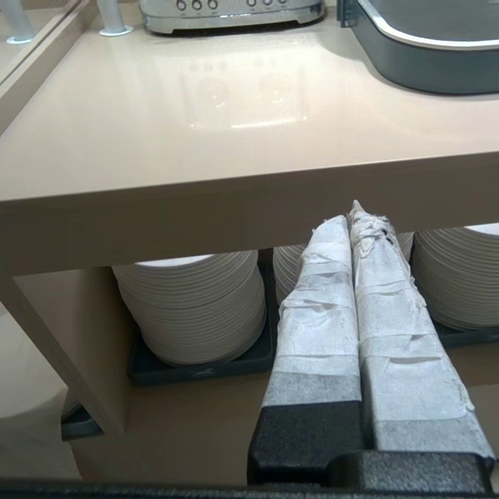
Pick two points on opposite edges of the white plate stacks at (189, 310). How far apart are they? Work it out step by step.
Actual size ≈ 22.1 cm
Endpoints: (133, 317), (265, 302)
Size in the image = √((265 − 133)² + (317 − 302)²) = 133 px
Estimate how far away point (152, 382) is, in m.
0.774
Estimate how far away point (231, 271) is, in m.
0.680
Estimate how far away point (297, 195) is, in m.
0.424
